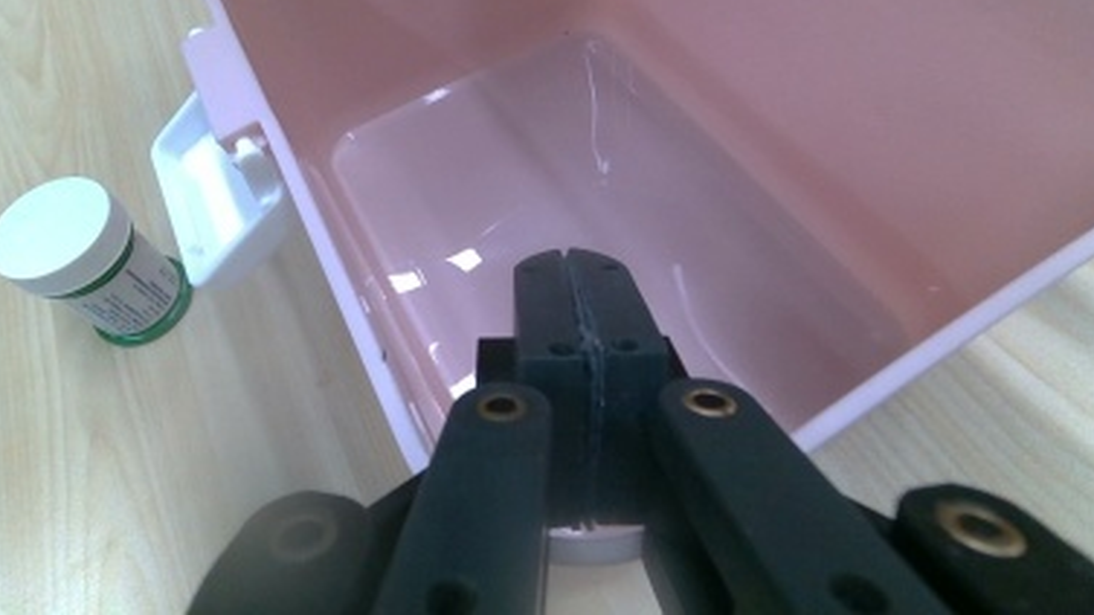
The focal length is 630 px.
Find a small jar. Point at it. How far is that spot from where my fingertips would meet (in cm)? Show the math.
Where the fingertips would meet: at (559, 302), depth ≈ 11.2 cm
Small jar: at (68, 248), depth ≈ 19.8 cm
Ahead = object depth - fingertip depth = 19.8 - 11.2 = 8.6 cm
Right of the fingertips ≈ -14.9 cm
Down from the fingertips ≈ -1.2 cm
Distance = sqrt(ahead^2 + right^2 + down^2) = sqrt(8.6^2 + (-14.9)^2 + (-1.2)^2) = 17.2 cm
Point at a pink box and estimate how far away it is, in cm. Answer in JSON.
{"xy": [790, 108], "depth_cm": 22.4}
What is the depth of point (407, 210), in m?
0.256
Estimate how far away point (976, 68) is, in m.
0.163
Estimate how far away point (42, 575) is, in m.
0.200
